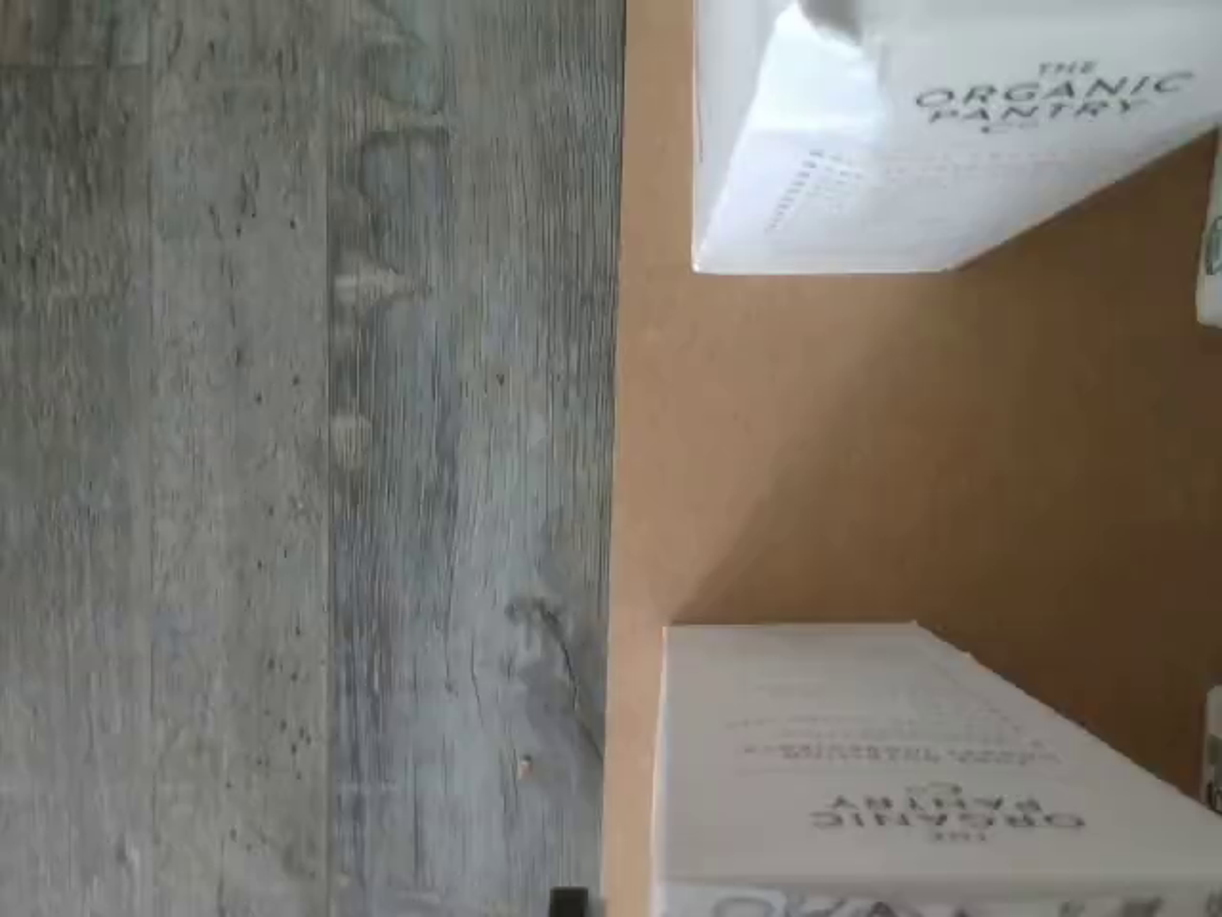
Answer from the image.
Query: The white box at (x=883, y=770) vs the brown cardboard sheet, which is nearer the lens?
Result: The white box
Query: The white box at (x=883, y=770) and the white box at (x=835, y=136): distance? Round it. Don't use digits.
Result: Eight centimetres
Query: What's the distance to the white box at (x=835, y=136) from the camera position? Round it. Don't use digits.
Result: Fifteen centimetres
